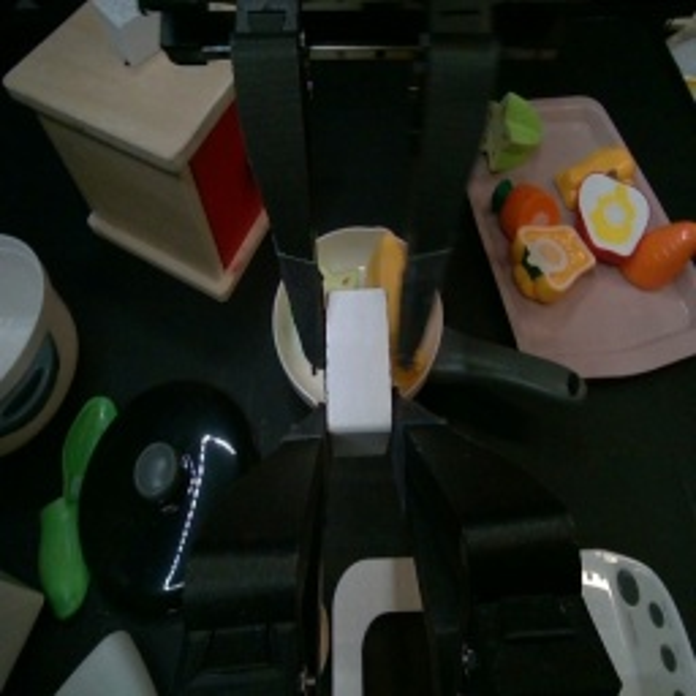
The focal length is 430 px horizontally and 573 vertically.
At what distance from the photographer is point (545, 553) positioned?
0.072 meters

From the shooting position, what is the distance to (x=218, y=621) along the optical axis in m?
0.070

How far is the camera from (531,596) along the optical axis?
7.2 cm

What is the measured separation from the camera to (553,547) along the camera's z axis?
0.072 metres

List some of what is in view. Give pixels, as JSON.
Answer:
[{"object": "cream bowl", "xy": [294, 349]}, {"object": "red-fronted wooden box", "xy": [153, 137]}]

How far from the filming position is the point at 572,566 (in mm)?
72

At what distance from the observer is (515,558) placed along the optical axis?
72 mm
